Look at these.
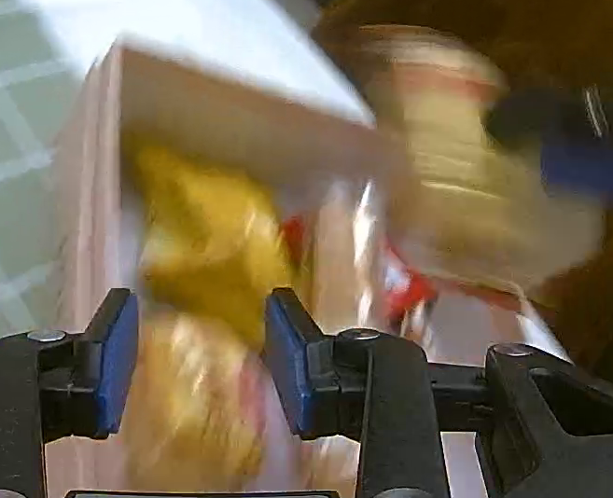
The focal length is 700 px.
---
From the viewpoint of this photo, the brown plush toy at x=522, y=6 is 26 inches away.
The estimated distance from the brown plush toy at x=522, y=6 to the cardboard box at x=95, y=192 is 23 inches.
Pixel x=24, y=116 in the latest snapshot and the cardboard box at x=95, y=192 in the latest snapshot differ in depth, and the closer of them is the cardboard box at x=95, y=192 in the latest snapshot.
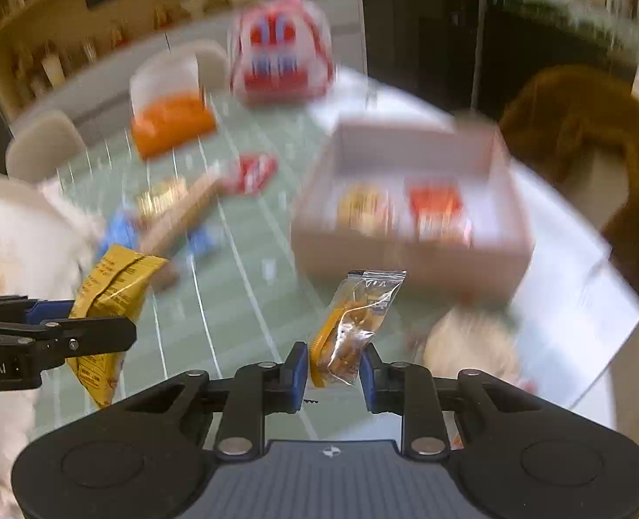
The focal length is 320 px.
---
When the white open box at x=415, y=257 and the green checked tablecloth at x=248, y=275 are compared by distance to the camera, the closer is the white open box.
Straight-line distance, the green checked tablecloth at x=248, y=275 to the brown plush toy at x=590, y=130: 26 inches.
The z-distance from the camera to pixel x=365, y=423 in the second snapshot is 8 inches.
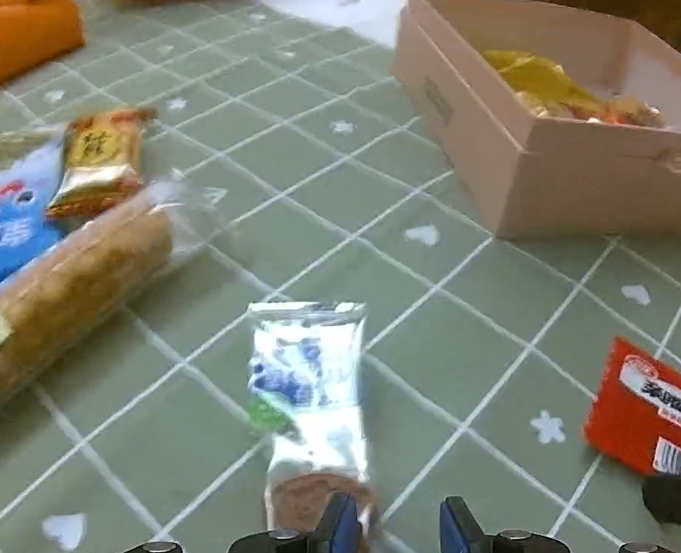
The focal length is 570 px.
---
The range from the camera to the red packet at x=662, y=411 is 8 inches.
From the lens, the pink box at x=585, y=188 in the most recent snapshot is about 10 inches away.
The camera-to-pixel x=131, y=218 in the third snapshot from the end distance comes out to 12 inches.
